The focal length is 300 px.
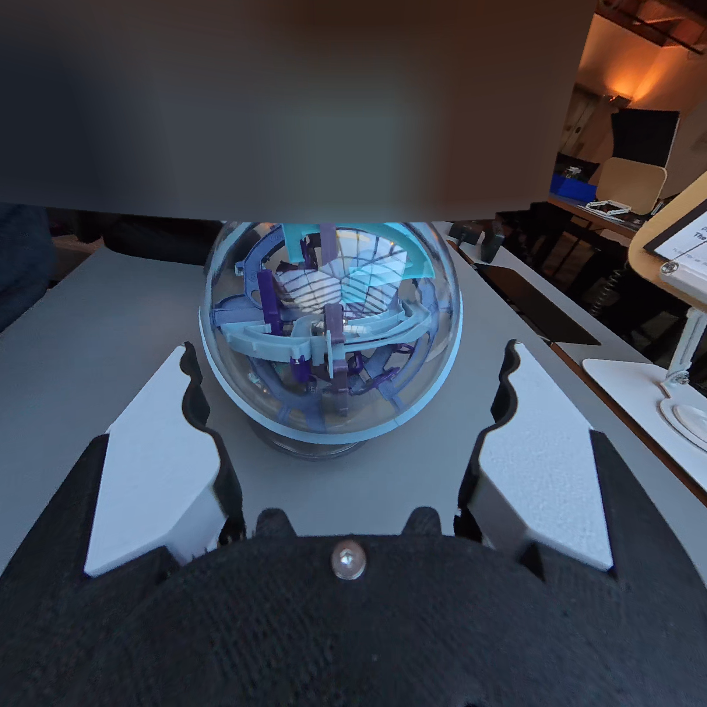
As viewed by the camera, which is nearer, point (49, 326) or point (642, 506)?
point (642, 506)

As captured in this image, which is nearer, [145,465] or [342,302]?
[145,465]

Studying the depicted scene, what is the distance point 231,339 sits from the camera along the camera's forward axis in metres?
0.142

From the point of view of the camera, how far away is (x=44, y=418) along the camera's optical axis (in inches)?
7.64

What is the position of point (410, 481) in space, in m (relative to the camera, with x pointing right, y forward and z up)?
(0.041, 0.216, -0.093)

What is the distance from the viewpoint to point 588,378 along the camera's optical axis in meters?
0.379

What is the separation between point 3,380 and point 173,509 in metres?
0.254

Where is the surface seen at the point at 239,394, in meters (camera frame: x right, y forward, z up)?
(-0.059, 0.154, -0.021)

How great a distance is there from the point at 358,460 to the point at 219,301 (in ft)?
0.478

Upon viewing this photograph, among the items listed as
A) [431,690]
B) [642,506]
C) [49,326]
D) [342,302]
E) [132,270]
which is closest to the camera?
[431,690]

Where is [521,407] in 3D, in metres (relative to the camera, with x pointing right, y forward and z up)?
(0.049, 0.087, -0.016)

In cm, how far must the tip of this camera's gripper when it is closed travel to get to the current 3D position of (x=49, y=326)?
27.5

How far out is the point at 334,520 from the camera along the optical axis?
0.611ft

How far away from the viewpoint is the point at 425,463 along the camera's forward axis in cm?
23.1

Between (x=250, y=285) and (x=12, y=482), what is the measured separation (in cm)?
17.4

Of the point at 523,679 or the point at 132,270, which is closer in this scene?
the point at 523,679

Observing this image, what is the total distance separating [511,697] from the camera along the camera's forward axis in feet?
0.122

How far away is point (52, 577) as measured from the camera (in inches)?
2.03

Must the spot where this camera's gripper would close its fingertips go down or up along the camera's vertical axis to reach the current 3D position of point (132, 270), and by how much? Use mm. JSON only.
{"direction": "up", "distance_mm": 80}

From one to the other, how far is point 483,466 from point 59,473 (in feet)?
0.756

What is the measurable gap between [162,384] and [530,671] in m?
0.107

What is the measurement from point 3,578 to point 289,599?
0.051 m

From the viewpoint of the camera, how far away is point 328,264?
14.0cm

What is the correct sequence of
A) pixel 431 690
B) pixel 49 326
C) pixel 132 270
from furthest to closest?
pixel 132 270 → pixel 49 326 → pixel 431 690

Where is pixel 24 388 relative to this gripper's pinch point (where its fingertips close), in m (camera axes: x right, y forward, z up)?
(-0.228, 0.053, -0.037)

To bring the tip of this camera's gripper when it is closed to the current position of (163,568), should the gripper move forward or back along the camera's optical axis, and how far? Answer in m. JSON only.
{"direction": "back", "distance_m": 0.098}

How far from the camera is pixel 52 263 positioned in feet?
0.932
